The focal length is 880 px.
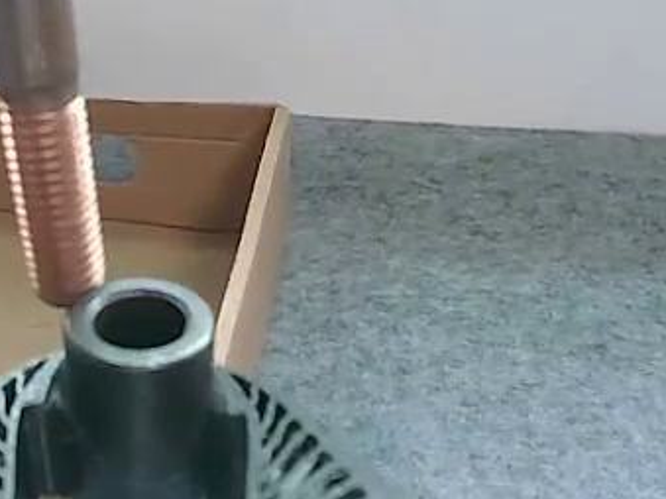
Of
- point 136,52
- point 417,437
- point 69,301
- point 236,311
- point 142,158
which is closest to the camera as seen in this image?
point 69,301

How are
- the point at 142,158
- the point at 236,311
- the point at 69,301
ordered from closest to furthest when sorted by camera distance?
the point at 69,301, the point at 236,311, the point at 142,158

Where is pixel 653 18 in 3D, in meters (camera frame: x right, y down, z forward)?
(0.150, -0.109, 0.432)

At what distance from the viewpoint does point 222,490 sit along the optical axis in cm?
11.5

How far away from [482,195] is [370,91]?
86 mm

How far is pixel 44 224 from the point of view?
0.10m

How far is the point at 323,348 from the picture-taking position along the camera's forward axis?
0.35 metres

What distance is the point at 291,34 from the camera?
1.485ft

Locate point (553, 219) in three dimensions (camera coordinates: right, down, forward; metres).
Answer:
(0.100, -0.014, 0.419)

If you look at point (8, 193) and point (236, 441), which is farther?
point (8, 193)

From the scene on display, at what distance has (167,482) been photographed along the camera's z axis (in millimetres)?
111

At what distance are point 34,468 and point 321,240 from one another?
300 mm

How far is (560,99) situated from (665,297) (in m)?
0.13

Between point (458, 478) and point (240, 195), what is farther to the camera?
point (240, 195)

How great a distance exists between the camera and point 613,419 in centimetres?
33.1

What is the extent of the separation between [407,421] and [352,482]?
0.23 meters

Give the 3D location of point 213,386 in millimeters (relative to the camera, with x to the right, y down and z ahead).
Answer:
(-15, 17, 112)

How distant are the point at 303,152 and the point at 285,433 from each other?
1.183 feet

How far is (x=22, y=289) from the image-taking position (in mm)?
378

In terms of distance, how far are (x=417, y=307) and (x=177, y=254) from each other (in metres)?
0.11

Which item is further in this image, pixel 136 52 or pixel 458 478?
pixel 136 52

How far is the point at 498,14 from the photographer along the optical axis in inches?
17.19

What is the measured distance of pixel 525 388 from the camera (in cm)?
33.9
